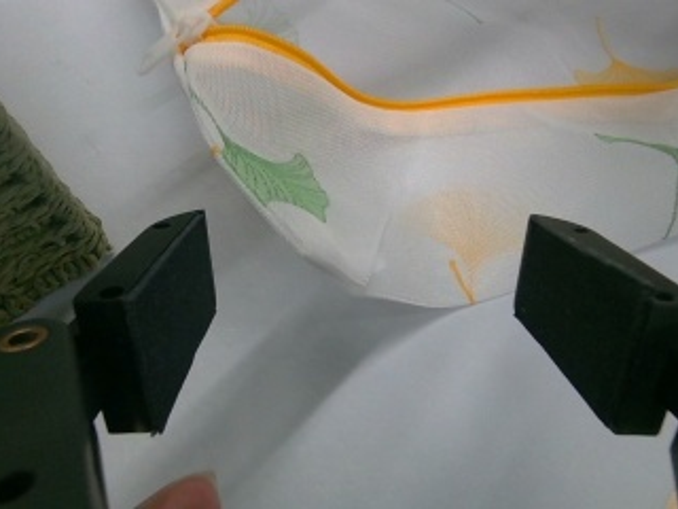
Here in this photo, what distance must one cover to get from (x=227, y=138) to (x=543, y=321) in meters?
0.124

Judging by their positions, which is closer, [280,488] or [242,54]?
[280,488]

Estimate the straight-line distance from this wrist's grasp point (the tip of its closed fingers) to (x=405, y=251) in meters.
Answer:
0.051

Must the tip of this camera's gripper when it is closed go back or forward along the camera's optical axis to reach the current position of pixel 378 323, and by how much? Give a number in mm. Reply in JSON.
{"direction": "forward", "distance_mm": 37}

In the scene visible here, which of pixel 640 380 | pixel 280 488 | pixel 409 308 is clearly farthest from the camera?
pixel 409 308

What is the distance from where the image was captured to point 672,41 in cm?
23.4

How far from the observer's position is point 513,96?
19.7 cm

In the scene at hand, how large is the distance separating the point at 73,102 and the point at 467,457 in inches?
7.42

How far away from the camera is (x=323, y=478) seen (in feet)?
0.413

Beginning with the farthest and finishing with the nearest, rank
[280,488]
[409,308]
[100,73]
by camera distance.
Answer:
[100,73] > [409,308] > [280,488]

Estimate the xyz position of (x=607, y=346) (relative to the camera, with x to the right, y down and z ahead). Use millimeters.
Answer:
(46, 16, 79)

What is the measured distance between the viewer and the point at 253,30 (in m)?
0.189

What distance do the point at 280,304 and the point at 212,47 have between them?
10.4cm

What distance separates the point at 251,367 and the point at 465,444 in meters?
0.067

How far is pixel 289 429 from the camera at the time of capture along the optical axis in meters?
0.131

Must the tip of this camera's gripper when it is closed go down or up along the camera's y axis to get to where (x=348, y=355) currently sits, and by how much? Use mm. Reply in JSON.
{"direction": "down", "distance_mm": 29}

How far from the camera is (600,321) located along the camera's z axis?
8.1 centimetres

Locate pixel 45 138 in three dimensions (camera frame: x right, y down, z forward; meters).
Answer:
(-0.109, -0.043, 0.168)

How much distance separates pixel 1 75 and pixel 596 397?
0.741 feet

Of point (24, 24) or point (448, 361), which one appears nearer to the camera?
point (448, 361)

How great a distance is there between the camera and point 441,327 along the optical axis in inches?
5.89

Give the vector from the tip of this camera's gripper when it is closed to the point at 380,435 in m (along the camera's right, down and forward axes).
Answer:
(0.003, 0.050, 0.021)

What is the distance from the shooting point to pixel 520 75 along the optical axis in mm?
205

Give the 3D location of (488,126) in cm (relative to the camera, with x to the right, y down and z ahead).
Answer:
(6.1, -5.2, 18.8)

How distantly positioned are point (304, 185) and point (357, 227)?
2.5cm

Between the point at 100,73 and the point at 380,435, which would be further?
the point at 100,73

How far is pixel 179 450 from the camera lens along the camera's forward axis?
0.412 feet
